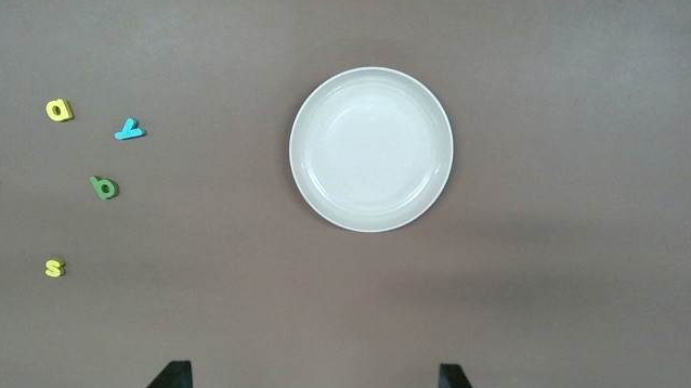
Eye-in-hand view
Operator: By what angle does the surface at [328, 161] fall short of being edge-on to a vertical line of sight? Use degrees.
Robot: 86°
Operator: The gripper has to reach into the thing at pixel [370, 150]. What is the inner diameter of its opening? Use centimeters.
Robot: 18.6cm
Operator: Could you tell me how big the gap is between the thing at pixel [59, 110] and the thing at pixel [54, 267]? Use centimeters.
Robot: 18.8cm
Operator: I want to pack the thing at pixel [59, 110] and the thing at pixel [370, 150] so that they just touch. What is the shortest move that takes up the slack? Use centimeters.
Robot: 27.6cm
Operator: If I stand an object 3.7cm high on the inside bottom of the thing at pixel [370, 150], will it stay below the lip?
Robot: no
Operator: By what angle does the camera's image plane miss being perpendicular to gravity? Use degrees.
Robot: 11°
